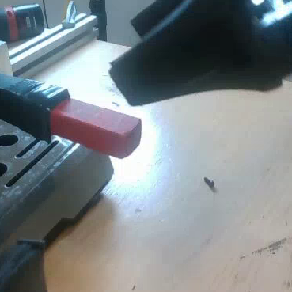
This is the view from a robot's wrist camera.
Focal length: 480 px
Operator: Taking the wooden table @ (239, 222) as the closer one, how much farther is the aluminium rail @ (52, 40)?
Robot: 264 mm
Operator: Taking the surface at (1, 77) as the closer one, how much farther is the small screw @ (209, 184)?
Robot: 163 mm
Operator: Taking the surface at (219, 94) as the closer one, how much farther is the surface at (11, 39)?
Robot: 123 mm
